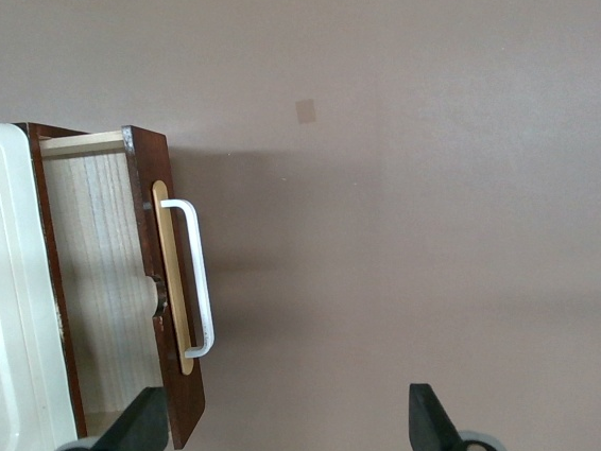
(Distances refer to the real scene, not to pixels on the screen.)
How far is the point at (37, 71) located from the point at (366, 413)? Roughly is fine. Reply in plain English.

Around 66 cm.

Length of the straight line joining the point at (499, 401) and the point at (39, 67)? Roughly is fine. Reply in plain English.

Approximately 79 cm.

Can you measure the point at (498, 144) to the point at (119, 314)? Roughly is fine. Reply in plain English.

About 50 cm.

